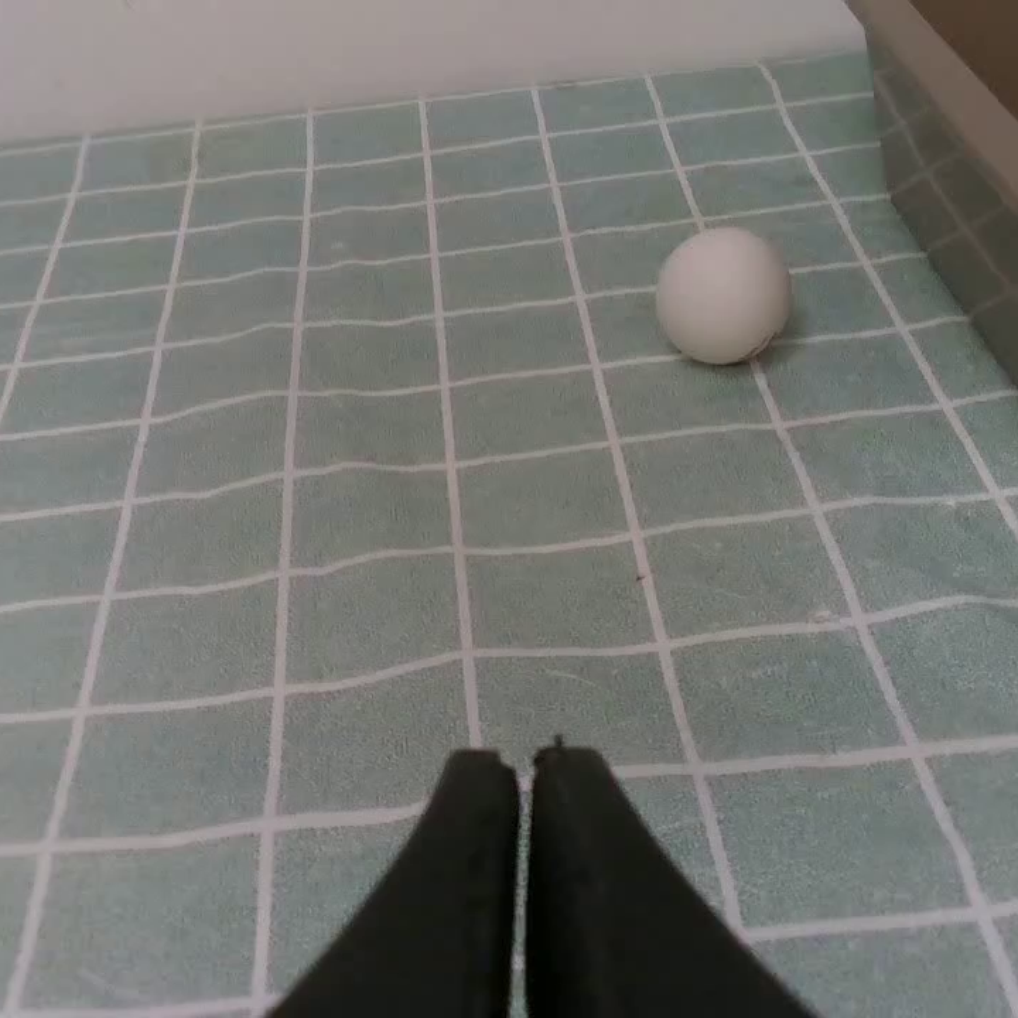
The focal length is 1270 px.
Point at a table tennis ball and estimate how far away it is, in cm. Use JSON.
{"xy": [724, 296], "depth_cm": 36.7}
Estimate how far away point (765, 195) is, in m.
0.46
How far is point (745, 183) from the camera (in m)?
0.47
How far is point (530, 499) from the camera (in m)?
0.35
